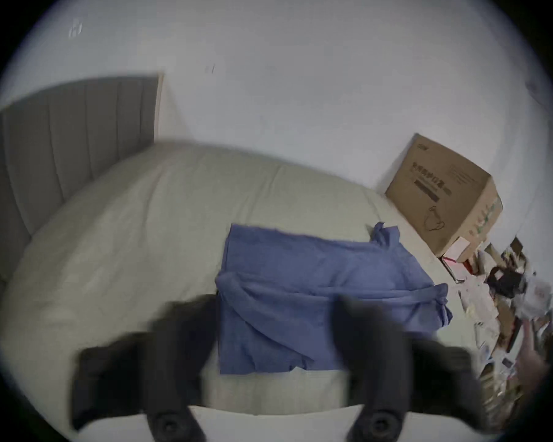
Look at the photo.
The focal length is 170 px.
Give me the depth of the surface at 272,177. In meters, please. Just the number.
0.686
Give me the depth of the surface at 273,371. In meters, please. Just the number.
0.182
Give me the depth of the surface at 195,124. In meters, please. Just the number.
0.781
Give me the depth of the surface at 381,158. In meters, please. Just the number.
0.941
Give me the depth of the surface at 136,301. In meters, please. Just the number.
0.197
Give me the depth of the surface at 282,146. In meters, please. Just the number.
0.894
